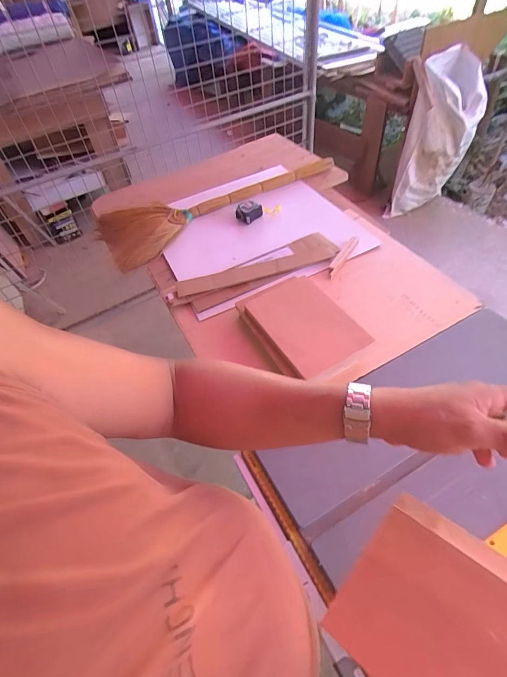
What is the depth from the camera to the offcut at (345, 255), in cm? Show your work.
Edges: (356, 237), (329, 277)
Actual size across the view ≈ 11.3 cm
Size in pixels = √((356 - 329)² + (277 - 237)²) = 48 px
Focal length ≈ 360 px
Depth = focal length · actual size / size in pixels = 360 · 11.3 / 48 = 84.8 cm
